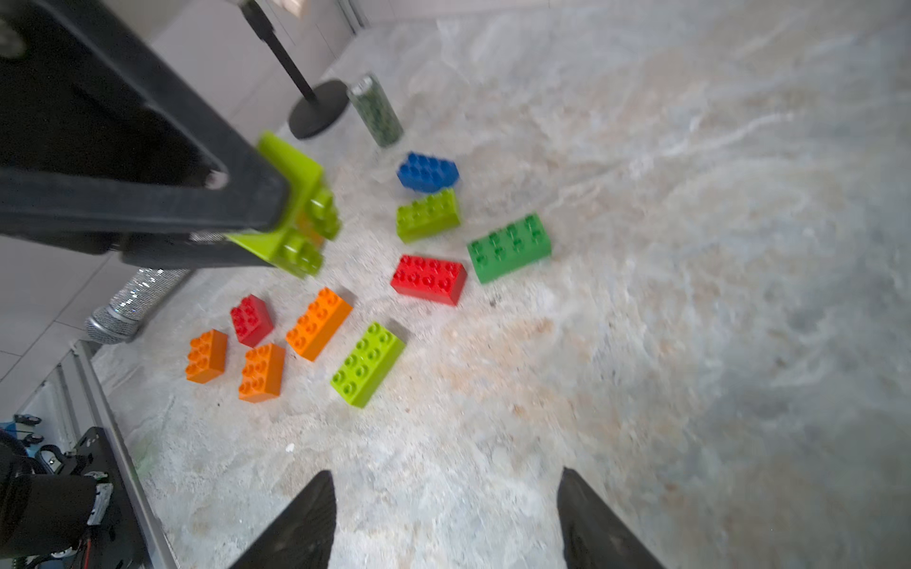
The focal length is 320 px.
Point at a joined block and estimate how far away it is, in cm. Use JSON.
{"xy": [362, 372], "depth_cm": 27.2}
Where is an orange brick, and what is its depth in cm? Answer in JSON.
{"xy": [308, 336], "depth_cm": 31.7}
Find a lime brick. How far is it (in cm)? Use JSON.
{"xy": [425, 218], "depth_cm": 32.9}
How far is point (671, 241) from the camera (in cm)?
24.8
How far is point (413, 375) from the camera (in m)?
0.278
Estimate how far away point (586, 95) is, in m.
0.351
